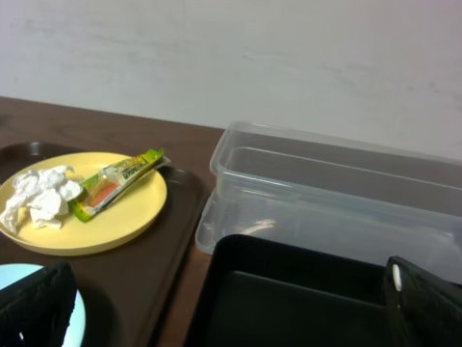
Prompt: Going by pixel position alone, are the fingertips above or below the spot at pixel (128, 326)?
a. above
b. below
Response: a

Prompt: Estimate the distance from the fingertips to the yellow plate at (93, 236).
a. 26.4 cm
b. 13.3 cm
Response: a

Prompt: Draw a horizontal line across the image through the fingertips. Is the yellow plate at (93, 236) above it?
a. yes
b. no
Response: a

